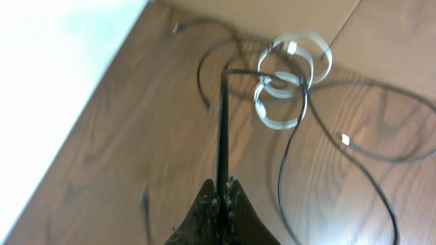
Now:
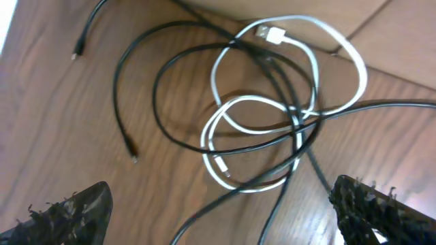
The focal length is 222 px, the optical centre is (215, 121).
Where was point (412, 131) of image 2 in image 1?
[360, 96]
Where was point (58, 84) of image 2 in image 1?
[158, 68]
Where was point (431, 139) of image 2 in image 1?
[368, 100]
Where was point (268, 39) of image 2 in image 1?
[288, 51]
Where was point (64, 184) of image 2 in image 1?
[154, 129]
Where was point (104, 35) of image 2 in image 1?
[192, 42]
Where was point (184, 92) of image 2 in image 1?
[241, 75]
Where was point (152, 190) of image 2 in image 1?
[217, 130]
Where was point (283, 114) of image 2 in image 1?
[296, 88]
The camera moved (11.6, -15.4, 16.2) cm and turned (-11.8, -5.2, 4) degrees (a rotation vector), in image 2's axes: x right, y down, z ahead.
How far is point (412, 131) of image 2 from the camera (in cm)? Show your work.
In image 1: (360, 96)
Lens distortion: small
Corrected for the turn = (360, 96) rotated by (11.8, 5.2, -4) degrees = (396, 32)
Disparity in y = 32 - 131 = -99 px
Pixels from centre = 32 - 121 = -89 px
Depth = (focal length * move down - pixels from centre * move ahead) / disparity = (222 * (-15.4) - (-89) * 16.2) / (-99) = (-3418.8 - (-1441.8)) / (-99) = -1977 / (-99) = 20.0 cm
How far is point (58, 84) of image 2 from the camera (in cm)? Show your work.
In image 1: (158, 68)
Lens distortion: small
Corrected for the turn = (158, 68) rotated by (11.8, 5.2, -4) degrees = (170, 22)
Disparity in x = 170 - 58 = 112 px
Pixels from centre = 170 - 215 = -45 px
Depth = (focal length * move right - pixels from centre * move ahead) / disparity = (222 * 11.6 - (-45) * 16.2) / 112 = (2575.2 - (-729)) / 112 = 3304.2 / 112 = 29.5 cm
